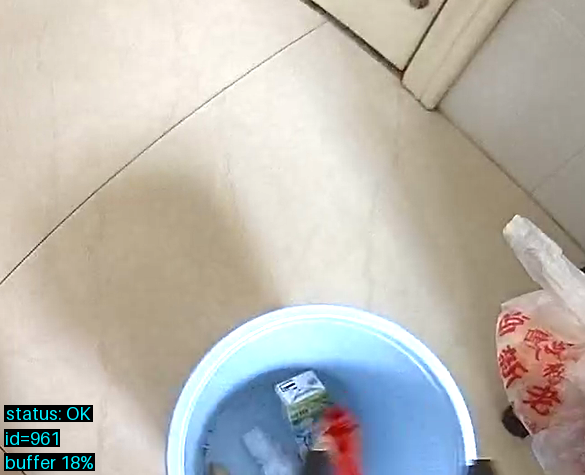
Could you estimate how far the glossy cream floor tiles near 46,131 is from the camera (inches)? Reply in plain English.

The glossy cream floor tiles near 46,131 sit 31.1 inches from the camera.

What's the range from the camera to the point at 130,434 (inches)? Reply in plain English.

The depth of the point at 130,434 is 26.5 inches.

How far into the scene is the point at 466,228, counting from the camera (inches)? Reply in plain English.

From where the picture was taken, the point at 466,228 is about 33.0 inches away.

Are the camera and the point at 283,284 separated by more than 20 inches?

yes

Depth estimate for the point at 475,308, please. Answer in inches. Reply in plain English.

From where the picture was taken, the point at 475,308 is about 31.5 inches away.

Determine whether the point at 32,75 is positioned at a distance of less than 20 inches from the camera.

no

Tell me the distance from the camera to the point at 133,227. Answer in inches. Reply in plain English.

The distance between the camera and the point at 133,227 comes out to 30.0 inches.

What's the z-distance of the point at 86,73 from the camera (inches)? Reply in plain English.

From the lens, the point at 86,73 is about 32.7 inches away.

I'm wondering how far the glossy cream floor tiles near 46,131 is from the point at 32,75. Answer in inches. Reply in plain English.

The actual distance between the point at 32,75 and the glossy cream floor tiles near 46,131 is close to 4.4 inches.

